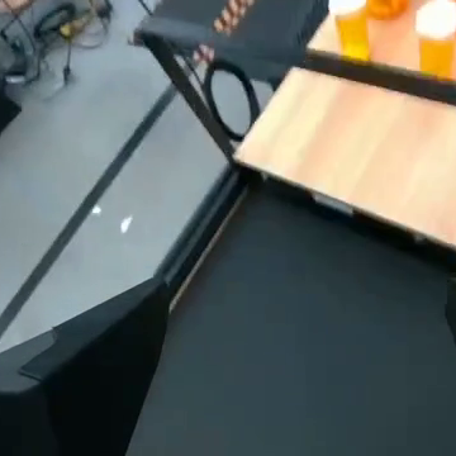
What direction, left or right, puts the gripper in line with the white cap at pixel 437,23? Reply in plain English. The white cap at pixel 437,23 lies to the gripper's right.
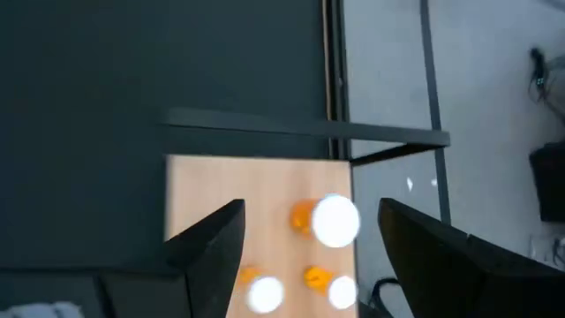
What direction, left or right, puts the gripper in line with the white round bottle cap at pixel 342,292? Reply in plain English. The white round bottle cap at pixel 342,292 lies to the gripper's right.
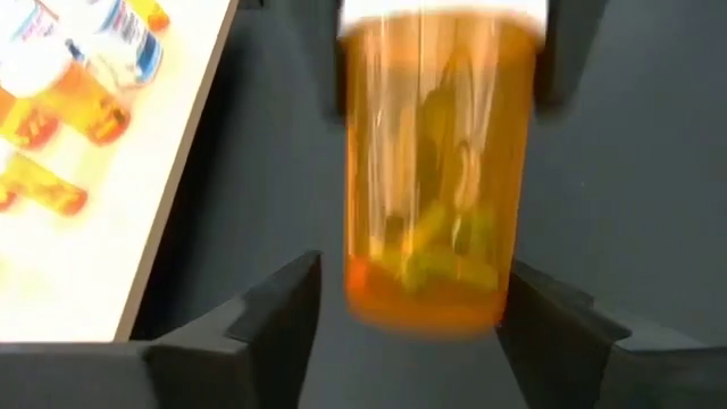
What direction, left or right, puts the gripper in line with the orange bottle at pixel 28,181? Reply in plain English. The orange bottle at pixel 28,181 lies to the gripper's left.
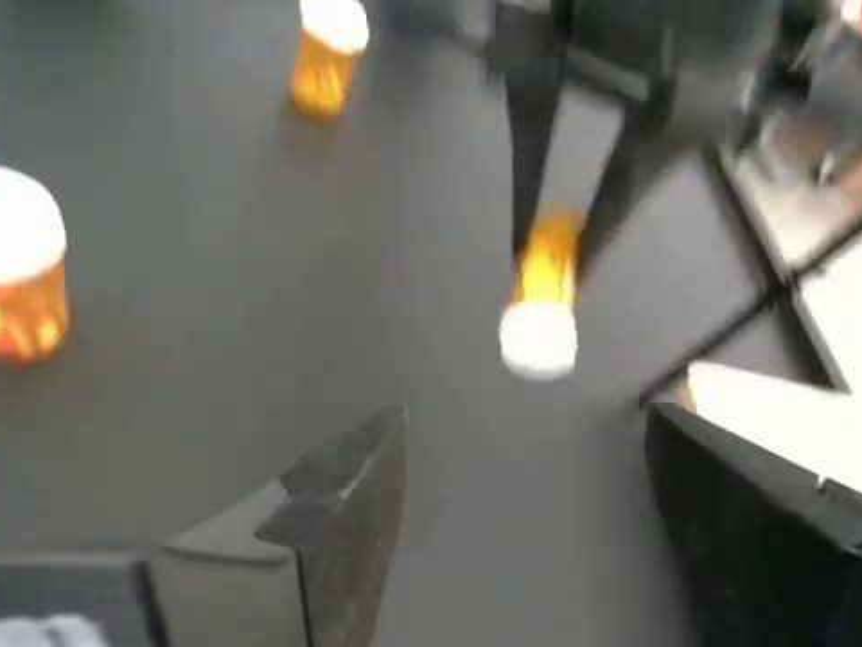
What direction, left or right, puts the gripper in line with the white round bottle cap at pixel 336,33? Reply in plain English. The white round bottle cap at pixel 336,33 lies to the gripper's left.
